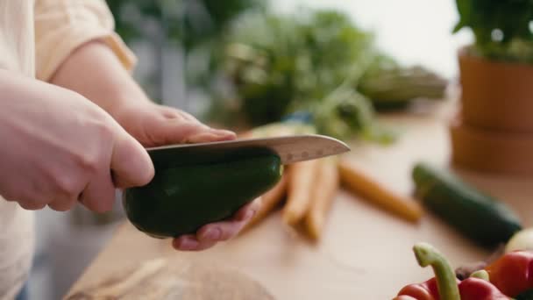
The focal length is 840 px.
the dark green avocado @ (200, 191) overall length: 119 mm
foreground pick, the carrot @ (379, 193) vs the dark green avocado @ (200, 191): the dark green avocado
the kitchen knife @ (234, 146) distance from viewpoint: 603 mm
